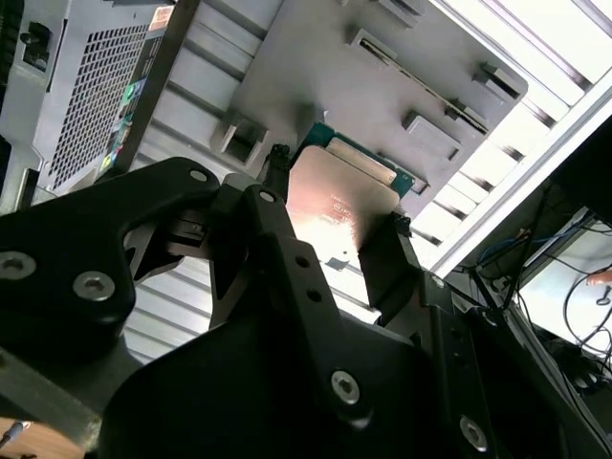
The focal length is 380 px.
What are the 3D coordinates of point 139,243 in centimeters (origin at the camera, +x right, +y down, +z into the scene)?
(-3.9, 0.4, 8.9)

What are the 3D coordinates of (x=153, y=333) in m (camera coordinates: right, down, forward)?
(-0.201, 0.141, 0.503)

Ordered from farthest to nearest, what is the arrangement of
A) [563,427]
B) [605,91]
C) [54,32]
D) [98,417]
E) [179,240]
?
[605,91], [54,32], [179,240], [563,427], [98,417]

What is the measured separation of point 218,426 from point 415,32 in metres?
0.334

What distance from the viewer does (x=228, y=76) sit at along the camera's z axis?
0.335 m

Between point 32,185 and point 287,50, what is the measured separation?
215mm

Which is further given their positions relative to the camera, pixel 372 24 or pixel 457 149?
pixel 457 149

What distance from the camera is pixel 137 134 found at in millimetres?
343

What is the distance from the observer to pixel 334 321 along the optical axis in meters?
0.074

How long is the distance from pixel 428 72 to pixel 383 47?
0.181 feet

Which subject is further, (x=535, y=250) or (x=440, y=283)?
(x=535, y=250)

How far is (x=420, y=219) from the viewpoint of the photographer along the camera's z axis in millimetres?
410

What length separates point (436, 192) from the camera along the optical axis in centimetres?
38.5

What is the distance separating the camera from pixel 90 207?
0.255 ft

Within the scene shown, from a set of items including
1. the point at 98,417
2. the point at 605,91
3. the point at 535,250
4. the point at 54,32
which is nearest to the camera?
the point at 98,417

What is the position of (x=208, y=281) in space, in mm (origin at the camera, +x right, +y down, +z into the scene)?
(-115, 65, 457)

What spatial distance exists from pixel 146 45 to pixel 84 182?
11.8 cm

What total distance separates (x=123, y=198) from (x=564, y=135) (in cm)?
41.0

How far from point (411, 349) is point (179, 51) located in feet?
1.011

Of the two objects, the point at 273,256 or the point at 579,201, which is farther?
the point at 579,201

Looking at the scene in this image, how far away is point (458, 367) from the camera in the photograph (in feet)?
0.264

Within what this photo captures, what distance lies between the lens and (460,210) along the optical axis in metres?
0.405

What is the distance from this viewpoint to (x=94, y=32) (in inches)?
7.54
